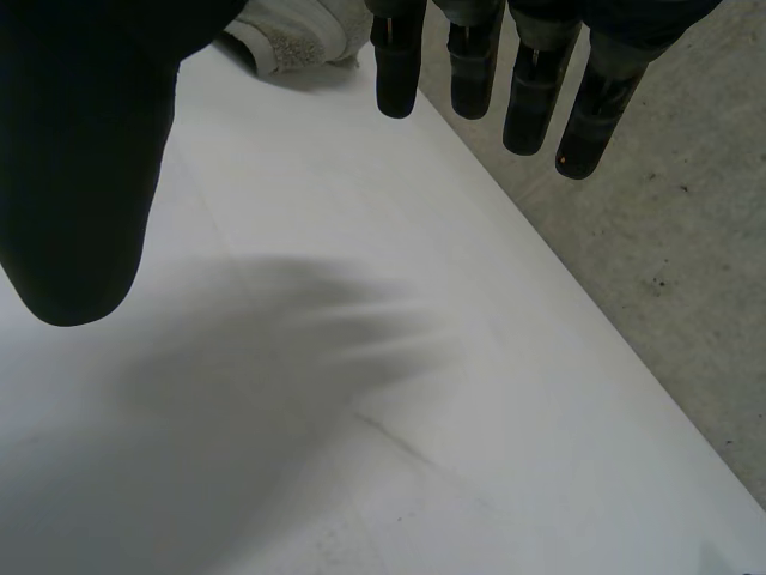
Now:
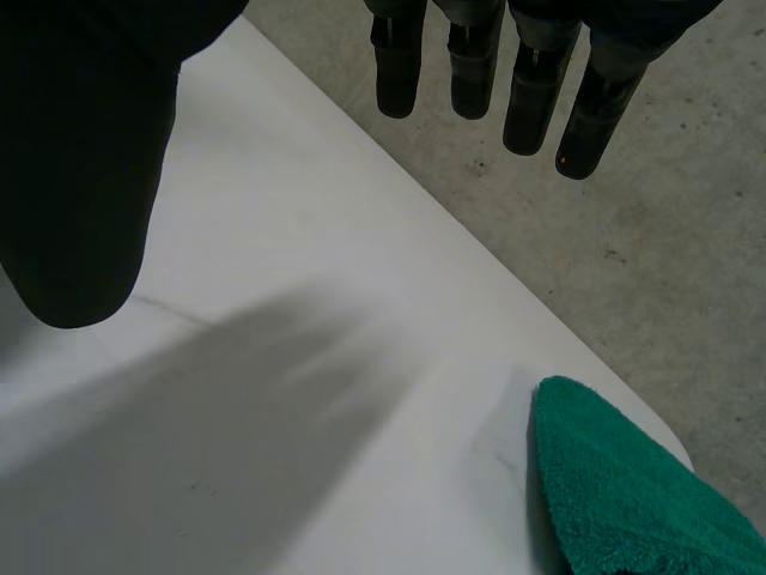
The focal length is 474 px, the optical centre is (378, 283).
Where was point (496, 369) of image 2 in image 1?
[683, 545]
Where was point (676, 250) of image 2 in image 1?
out of view
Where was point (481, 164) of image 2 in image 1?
[662, 283]
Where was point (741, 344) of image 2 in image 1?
out of view
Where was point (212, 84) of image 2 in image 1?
[414, 177]
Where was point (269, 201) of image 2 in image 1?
[464, 310]
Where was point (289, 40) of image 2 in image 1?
[472, 131]
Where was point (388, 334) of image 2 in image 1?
[575, 484]
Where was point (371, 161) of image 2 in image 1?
[543, 263]
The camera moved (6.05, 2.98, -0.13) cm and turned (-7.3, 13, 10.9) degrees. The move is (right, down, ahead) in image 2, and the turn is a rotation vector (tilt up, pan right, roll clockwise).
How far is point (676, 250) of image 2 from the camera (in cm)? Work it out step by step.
Same point in image 1: out of view, so can't triangulate
Estimated depth ≈ 56.7 cm
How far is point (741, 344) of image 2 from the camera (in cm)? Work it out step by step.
Same point in image 1: out of view, so can't triangulate
Estimated depth ≈ 56.1 cm
